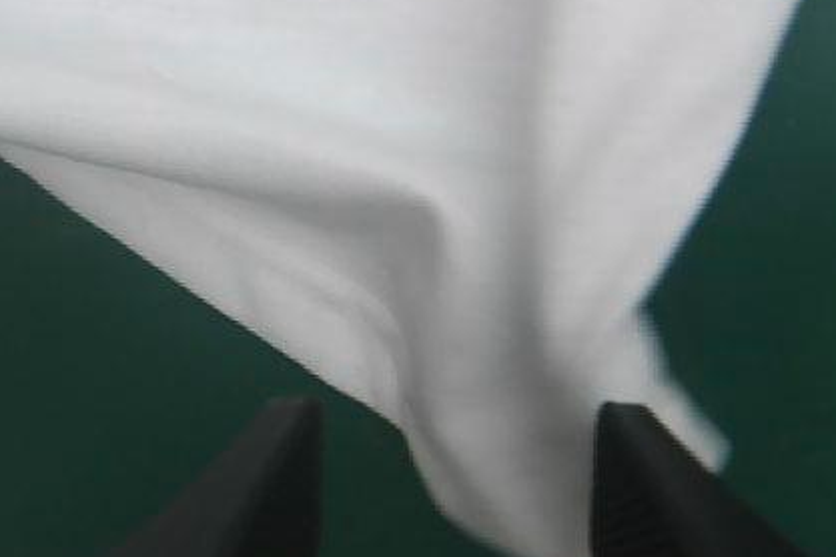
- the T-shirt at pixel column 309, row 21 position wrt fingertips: Left by 2.3 centimetres, up by 4.6 centimetres and forward by 5.7 centimetres.
